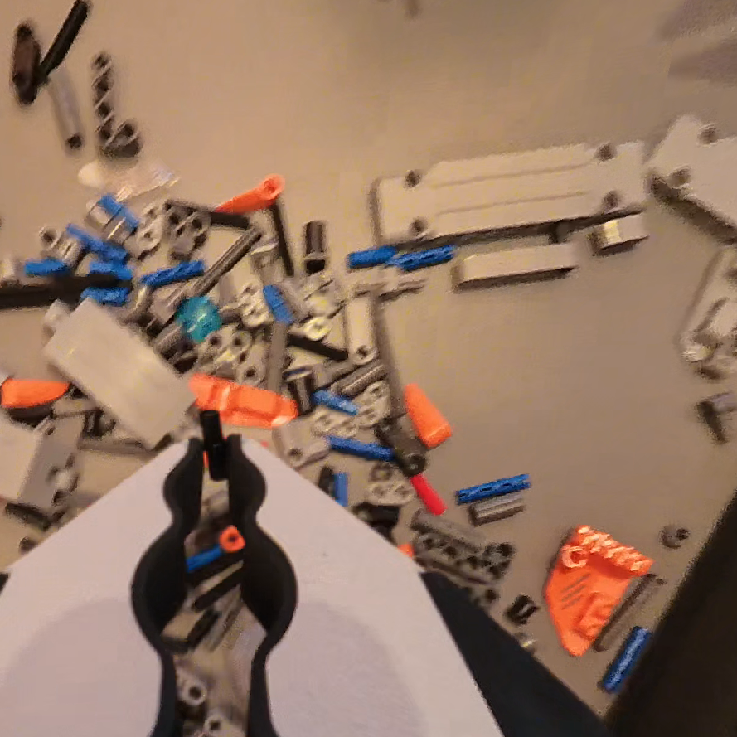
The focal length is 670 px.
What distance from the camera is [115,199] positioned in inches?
9.46

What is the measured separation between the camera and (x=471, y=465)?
0.245m

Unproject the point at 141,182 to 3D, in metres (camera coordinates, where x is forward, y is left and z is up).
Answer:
(0.246, 0.084, 0.064)

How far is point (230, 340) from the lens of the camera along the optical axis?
23.3cm

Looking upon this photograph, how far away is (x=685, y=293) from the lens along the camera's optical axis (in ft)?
0.887

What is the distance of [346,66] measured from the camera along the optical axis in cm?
26.7

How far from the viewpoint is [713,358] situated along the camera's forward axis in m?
0.262

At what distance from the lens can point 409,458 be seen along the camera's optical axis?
9.23 inches

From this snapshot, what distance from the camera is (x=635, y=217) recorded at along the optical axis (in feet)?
0.872

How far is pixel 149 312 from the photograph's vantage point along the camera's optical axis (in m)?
0.231
